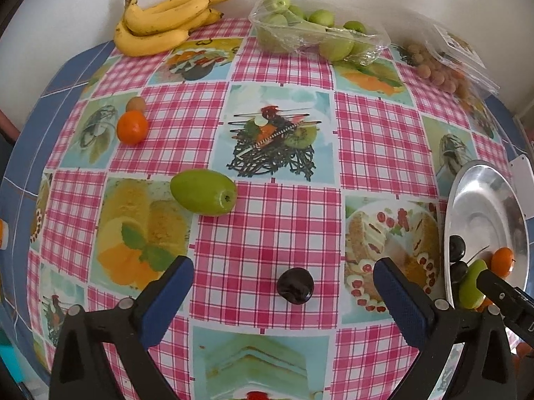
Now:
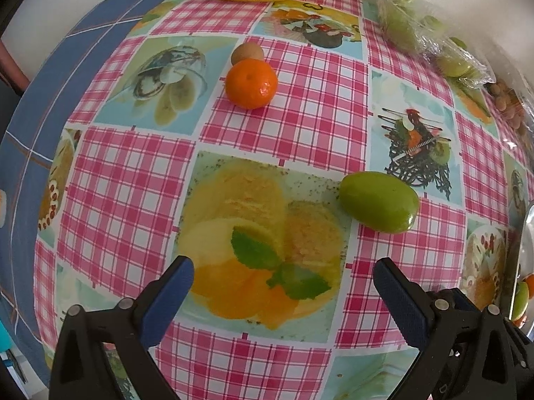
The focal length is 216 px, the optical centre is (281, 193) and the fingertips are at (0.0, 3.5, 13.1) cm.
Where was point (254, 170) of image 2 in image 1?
[133, 184]
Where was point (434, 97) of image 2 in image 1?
[303, 87]
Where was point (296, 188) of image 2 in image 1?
[156, 192]
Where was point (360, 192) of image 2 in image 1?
[175, 188]
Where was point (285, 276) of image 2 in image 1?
[149, 253]
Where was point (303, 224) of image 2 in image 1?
[159, 216]
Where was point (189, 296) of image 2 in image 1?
[101, 270]
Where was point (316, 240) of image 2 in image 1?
[167, 226]
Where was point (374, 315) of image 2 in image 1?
[221, 292]
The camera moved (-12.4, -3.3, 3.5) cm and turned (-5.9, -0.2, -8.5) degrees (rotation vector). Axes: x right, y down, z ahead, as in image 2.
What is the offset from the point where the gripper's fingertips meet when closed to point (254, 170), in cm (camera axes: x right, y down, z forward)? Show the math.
Match in image 1: (133, 184)
Lens distortion: too large to triangulate
Depth by eye ≈ 14.1 cm
Right of the camera = (x - centre x) · depth / focal length = (254 - 281) · 14.1 / 216 = -1.8 cm
Down from the camera = (y - centre y) · depth / focal length = (170 - 193) · 14.1 / 216 = -1.5 cm
Offset = (right, down, depth) - fingertips = (-1.8, -1.5, 14.1) - (0.0, 3.5, 13.1) = (-1.8, -5.0, 1.0) cm
Between the fingers? no
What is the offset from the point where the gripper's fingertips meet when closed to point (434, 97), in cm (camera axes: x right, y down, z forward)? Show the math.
Match in image 1: (303, 87)
Lens distortion: too large to triangulate
Depth by eye ≈ 17.9 cm
Right of the camera ≈ 17.0 cm
Down from the camera ≈ -10.7 cm
Offset = (right, down, depth) - fingertips = (17.0, -10.7, 17.9) - (0.0, 3.5, 13.1) = (17.0, -14.2, 4.8) cm
Between the fingers? no
